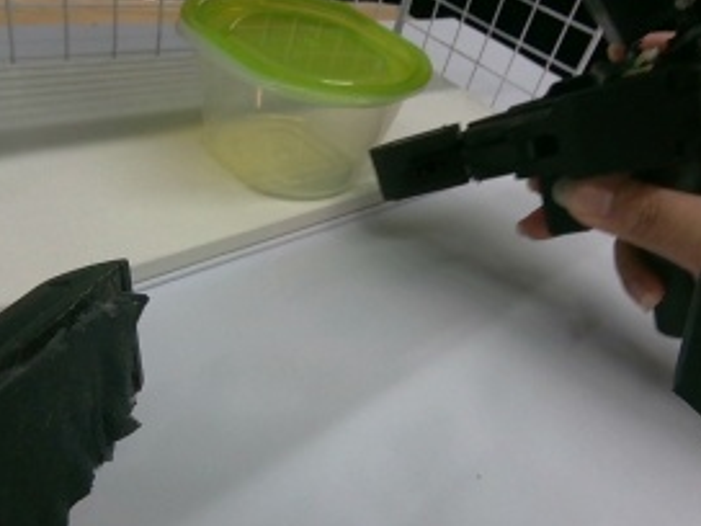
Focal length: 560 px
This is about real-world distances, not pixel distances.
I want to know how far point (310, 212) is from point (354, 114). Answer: ~0.050 m.
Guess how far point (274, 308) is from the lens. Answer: ~0.222 m.
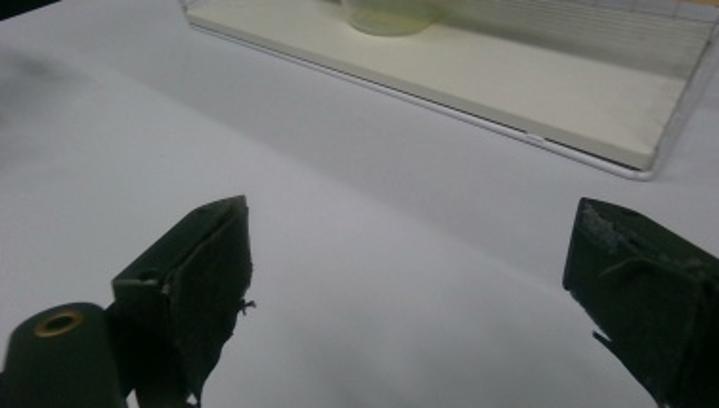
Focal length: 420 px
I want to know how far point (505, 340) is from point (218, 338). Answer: ~0.117 m.
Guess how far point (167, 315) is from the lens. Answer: ~0.064 m.
